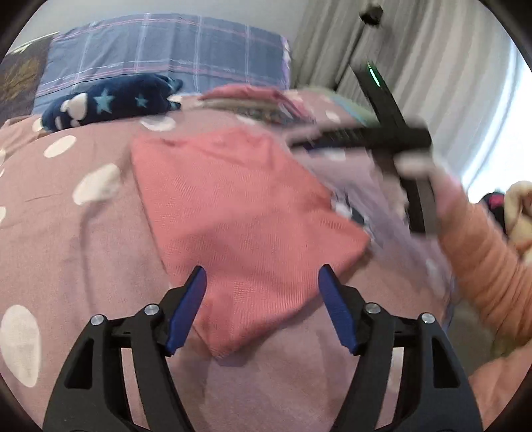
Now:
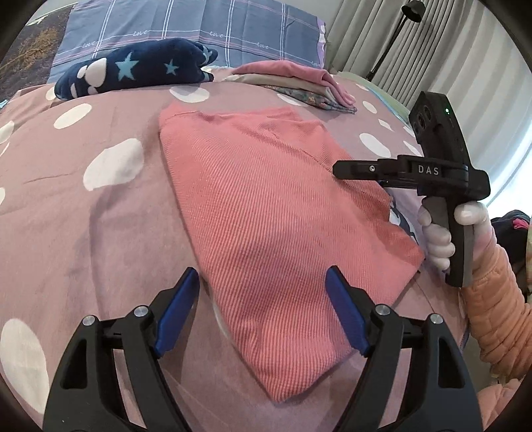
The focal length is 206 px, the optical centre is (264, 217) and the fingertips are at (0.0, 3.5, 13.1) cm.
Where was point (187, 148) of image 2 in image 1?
[154, 169]
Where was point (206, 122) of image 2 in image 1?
[168, 147]
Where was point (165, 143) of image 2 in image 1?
[136, 166]
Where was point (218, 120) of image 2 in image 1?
[178, 144]
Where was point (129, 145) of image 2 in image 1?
[108, 169]
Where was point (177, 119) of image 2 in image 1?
[146, 146]
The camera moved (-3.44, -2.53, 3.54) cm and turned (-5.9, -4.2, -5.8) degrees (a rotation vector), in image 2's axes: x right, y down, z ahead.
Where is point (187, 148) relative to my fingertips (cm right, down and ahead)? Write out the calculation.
Same point in image 1: (154, 169)
Lens distortion: too large to triangulate
Depth by eye ≈ 15.3 cm
Right of the camera ≈ -6.3 cm
Down from the camera ≈ -5.6 cm
From the fingertips = (right, down, depth) − fingertips = (-6.3, -5.6, 15.3) − (0.0, 3.5, 13.1) = (-6.3, -9.1, 2.2) cm
Is that point where the fingertips would close? no
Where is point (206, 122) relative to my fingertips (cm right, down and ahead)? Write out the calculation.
Same point in image 1: (168, 147)
Lens distortion: too large to triangulate
Depth by eye ≈ 20.0 cm
Right of the camera ≈ -6.2 cm
Down from the camera ≈ -10.3 cm
From the fingertips = (right, down, depth) − fingertips = (-6.2, -10.3, 20.0) − (0.0, 3.5, 13.1) = (-6.2, -13.8, 6.9) cm
Is that point where the fingertips would close? no
